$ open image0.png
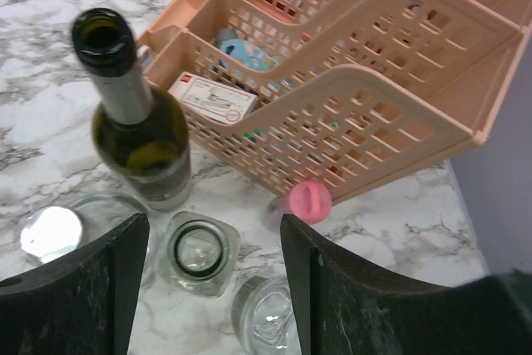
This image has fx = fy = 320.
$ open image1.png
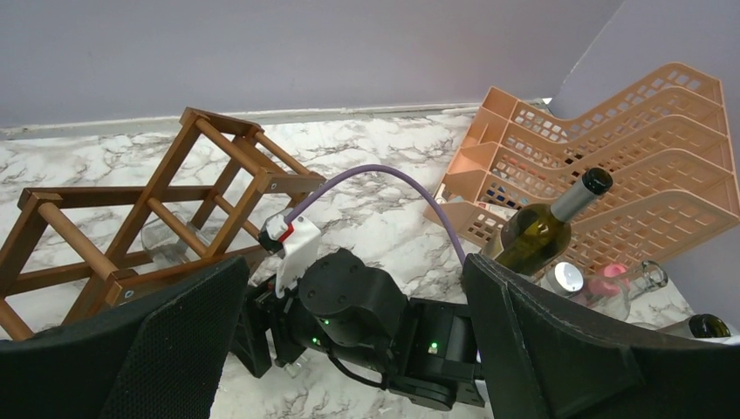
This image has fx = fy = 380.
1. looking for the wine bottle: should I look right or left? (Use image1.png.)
right
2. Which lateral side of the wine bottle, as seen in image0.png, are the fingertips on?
right
